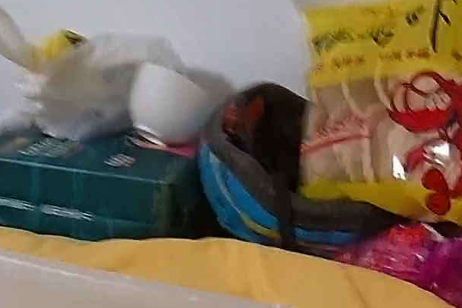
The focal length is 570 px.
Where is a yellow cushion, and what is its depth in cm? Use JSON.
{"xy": [253, 270], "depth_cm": 47.4}
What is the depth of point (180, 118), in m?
0.625
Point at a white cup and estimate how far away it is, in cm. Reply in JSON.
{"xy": [169, 102], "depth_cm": 61.8}
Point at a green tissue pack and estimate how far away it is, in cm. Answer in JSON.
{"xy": [77, 186], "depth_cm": 60.0}
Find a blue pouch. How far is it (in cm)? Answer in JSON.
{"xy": [253, 201], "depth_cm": 53.0}
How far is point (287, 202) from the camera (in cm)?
52.6
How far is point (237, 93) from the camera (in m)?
0.628
